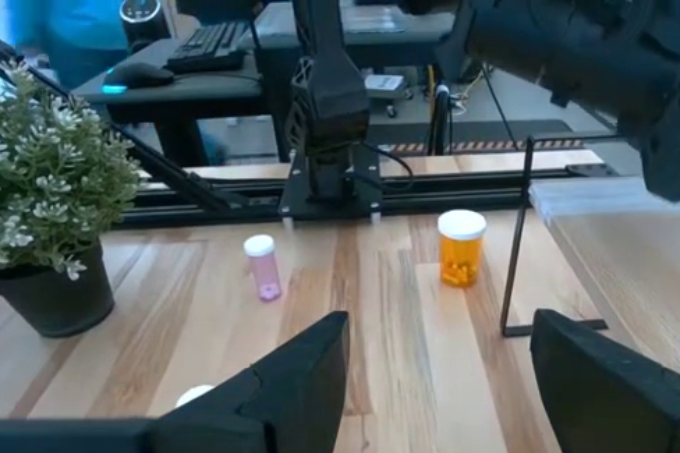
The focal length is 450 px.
To protect a centred gripper from the small orange medicine bottle at (460, 223), on which side should a bumper pad go, left or right?
Answer:
Right
Reading the scene left to right like a line of text, which comes first, the pink white-capped bottle at (259, 244) or the small orange medicine bottle at (460, 223)?
Answer:
The pink white-capped bottle
Should someone push the pink white-capped bottle at (259, 244) leftward, as the camera sees it, to bring it within the gripper's reach?
Answer:
No
